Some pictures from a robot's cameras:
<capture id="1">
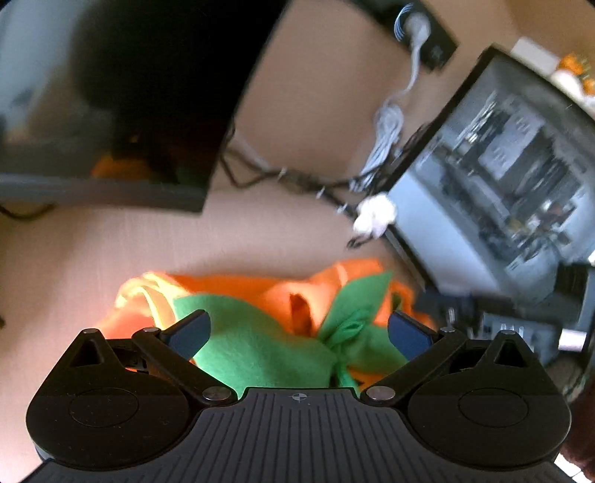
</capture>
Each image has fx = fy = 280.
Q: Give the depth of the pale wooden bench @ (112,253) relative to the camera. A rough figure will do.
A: 20 cm
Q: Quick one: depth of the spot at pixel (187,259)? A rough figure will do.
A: 24 cm
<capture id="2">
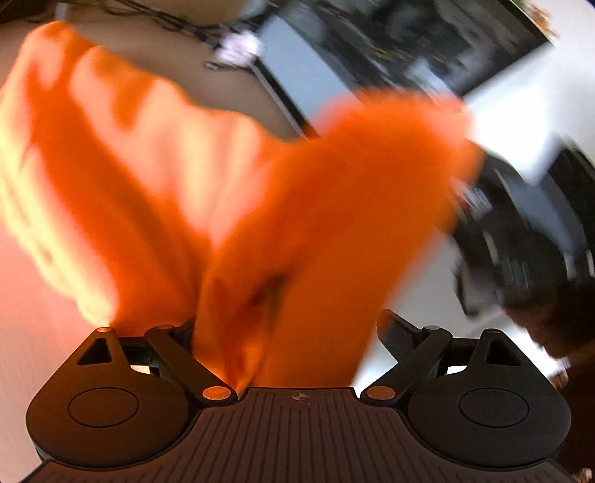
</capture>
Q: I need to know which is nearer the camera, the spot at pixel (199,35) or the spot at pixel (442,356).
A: the spot at pixel (442,356)
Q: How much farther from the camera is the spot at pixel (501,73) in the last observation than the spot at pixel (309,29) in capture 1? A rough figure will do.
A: 5 cm
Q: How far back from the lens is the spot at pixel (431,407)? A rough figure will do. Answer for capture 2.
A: 5 cm
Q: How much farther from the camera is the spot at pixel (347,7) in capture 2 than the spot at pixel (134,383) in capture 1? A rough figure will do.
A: 27 cm
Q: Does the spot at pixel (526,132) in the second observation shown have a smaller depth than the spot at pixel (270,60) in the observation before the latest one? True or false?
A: false
